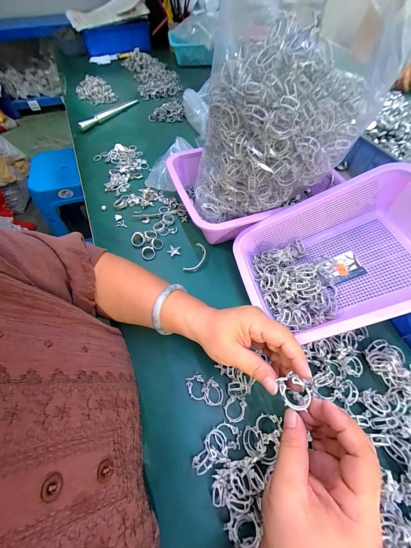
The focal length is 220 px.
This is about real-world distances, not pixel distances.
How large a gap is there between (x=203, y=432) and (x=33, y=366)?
0.204 m

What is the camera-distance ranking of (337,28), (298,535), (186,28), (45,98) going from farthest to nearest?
(45,98) > (186,28) > (337,28) > (298,535)

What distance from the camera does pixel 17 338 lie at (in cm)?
15.9

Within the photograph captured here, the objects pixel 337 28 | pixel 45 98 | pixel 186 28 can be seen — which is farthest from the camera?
pixel 45 98

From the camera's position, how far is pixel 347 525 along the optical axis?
0.135 m

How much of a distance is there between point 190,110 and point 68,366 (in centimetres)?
68.5

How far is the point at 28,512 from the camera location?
12.9 centimetres

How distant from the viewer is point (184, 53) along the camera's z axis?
84.6cm

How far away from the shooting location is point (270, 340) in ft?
0.676

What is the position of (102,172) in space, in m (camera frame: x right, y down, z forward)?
(-0.248, -0.244, 0.528)

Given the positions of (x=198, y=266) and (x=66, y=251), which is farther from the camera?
(x=198, y=266)

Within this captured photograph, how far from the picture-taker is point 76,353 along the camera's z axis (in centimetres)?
19.3

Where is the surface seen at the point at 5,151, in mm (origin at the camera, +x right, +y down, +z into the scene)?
(-1264, -770, 1378)

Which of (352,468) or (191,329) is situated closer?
(352,468)

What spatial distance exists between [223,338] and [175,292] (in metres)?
0.091

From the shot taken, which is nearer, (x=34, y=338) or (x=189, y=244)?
(x=34, y=338)

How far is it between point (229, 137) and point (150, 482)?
41.3cm

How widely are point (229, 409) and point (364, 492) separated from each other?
0.524ft

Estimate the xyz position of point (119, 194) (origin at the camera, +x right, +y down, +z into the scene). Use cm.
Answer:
(-19.1, -17.6, 48.3)

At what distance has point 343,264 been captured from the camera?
342mm

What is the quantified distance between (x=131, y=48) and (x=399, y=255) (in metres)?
1.129

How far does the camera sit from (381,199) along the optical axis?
1.109 feet

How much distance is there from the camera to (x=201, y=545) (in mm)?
216
